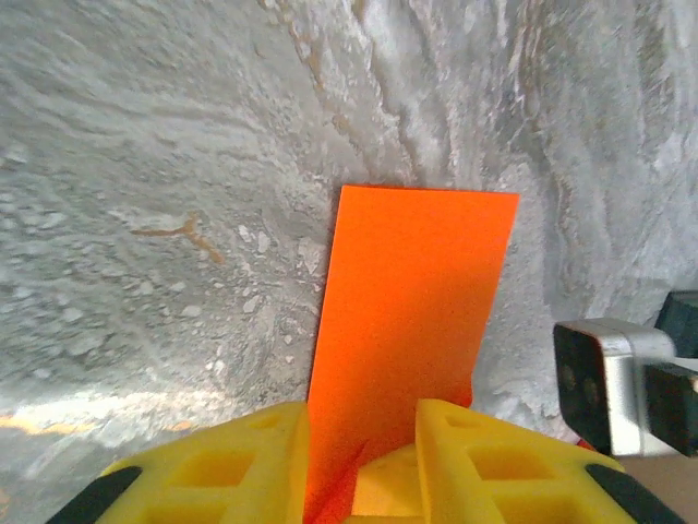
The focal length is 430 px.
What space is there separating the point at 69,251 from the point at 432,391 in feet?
0.49

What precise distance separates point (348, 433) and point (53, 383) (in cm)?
9.9

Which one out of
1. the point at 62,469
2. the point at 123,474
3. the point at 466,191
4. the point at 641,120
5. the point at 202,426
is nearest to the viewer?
the point at 123,474

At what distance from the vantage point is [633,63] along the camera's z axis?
20.9cm

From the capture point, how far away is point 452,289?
171 mm

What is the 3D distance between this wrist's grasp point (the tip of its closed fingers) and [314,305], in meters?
0.04

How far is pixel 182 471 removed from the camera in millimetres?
64

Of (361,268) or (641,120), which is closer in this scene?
(361,268)

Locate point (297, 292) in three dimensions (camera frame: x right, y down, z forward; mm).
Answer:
(-16, 8, 122)

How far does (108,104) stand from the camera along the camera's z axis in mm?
79

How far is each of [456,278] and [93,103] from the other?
5.23 inches

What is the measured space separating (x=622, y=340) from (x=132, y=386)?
0.478ft

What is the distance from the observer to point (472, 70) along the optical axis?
0.14 metres

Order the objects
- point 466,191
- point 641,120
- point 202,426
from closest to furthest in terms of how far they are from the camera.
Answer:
point 202,426 < point 466,191 < point 641,120

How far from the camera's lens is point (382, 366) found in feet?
0.52

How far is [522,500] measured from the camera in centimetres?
5.7

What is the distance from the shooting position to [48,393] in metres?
0.09

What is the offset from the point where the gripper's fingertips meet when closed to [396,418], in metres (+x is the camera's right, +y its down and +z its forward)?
(0.016, 0.028, 0.081)

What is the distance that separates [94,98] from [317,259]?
0.07 meters

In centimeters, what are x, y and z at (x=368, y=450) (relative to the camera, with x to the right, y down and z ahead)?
(0.5, 7.4, 16.8)

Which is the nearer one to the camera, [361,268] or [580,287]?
[361,268]

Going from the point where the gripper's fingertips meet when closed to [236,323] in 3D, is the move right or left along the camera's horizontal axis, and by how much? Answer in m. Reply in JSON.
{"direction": "left", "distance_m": 0.032}

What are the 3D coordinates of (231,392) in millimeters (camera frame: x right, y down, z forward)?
(-34, 36, 118)

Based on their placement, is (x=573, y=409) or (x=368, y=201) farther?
(x=573, y=409)

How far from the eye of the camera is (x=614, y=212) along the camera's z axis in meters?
0.26

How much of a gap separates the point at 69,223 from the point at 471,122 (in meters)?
0.12

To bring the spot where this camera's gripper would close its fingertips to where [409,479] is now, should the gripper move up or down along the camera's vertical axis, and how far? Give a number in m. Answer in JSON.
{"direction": "down", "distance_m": 0.050}
